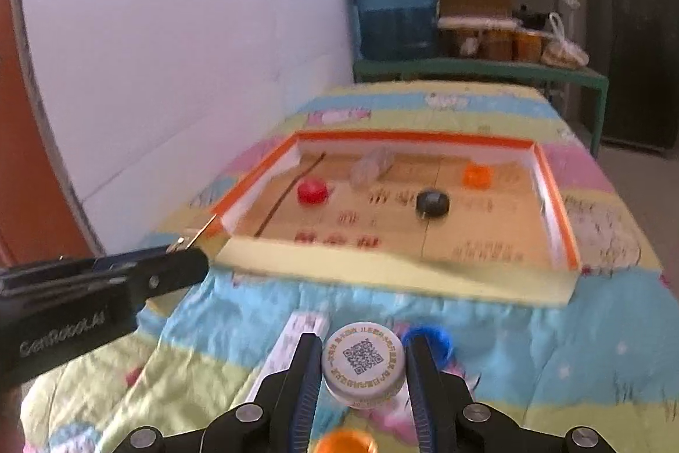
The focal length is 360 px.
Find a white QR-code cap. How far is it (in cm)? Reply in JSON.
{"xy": [363, 368], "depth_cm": 11.5}
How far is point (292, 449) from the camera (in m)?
0.072
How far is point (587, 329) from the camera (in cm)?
20.2
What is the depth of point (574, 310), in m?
0.216
